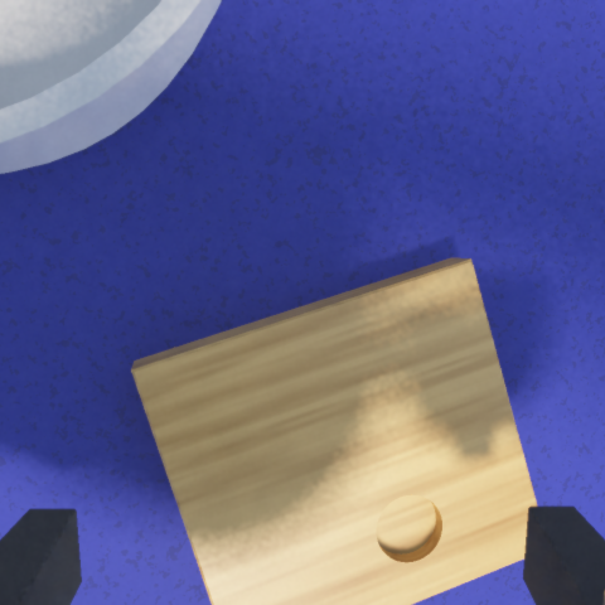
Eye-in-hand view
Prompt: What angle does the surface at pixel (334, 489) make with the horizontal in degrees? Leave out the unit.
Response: 0

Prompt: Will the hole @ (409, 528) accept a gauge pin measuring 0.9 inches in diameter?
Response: no

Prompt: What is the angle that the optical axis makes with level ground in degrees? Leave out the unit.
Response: 79

